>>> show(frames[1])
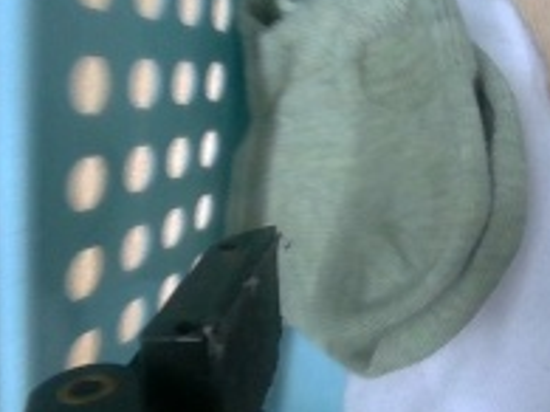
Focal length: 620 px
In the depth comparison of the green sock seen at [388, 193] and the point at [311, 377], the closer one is the green sock seen at [388, 193].
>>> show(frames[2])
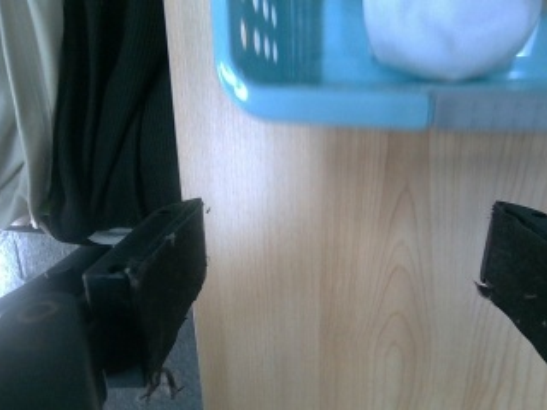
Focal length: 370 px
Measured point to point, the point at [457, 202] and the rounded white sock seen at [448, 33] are 8.7 cm apart.
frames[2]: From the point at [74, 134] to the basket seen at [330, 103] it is 19.9 cm.
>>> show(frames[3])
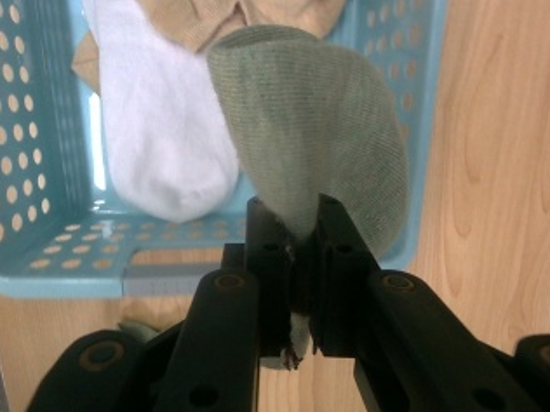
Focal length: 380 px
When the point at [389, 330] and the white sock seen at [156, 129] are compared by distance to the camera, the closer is the point at [389, 330].
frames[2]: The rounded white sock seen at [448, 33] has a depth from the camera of 15.3 cm.
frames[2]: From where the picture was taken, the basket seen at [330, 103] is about 11.2 cm away.
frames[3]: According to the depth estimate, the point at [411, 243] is 19.3 cm from the camera.
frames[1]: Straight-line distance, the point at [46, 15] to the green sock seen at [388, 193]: 7.3 cm.
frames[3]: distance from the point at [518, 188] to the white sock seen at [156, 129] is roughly 26.1 cm
